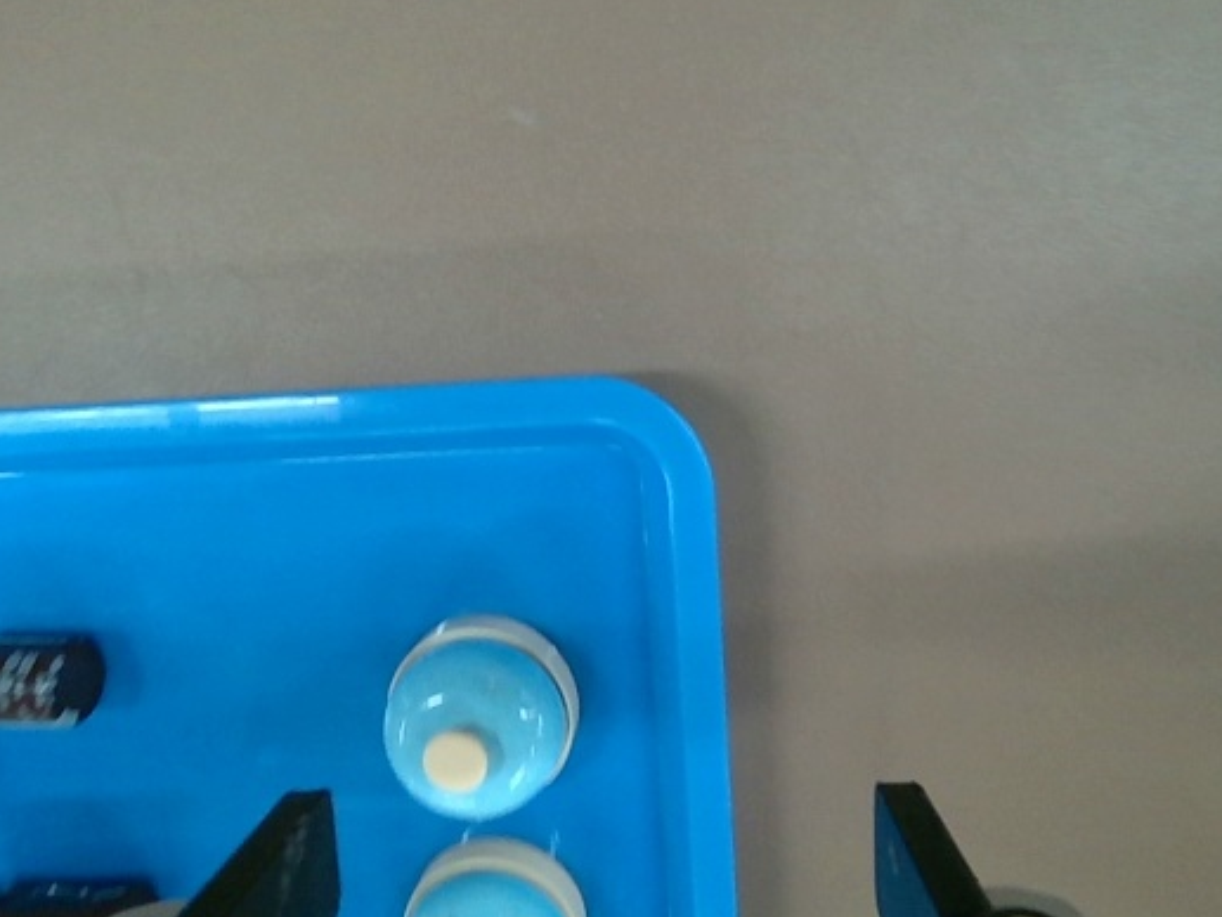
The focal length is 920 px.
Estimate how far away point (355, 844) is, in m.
0.33
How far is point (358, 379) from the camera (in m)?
0.30
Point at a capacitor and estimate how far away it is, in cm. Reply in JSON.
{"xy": [10, 681], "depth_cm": 29.8}
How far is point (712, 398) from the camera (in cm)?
29.9
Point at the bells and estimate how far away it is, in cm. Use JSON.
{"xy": [483, 717], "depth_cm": 28.4}
